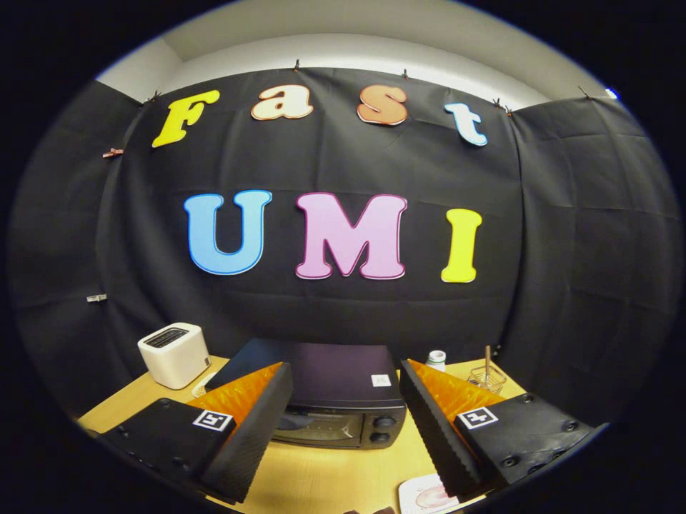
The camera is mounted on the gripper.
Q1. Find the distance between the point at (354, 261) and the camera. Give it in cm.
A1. 76.9 cm

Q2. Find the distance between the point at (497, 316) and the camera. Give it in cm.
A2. 81.9 cm

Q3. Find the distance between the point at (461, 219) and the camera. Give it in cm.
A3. 79.2 cm

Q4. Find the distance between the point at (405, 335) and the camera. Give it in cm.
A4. 78.8 cm

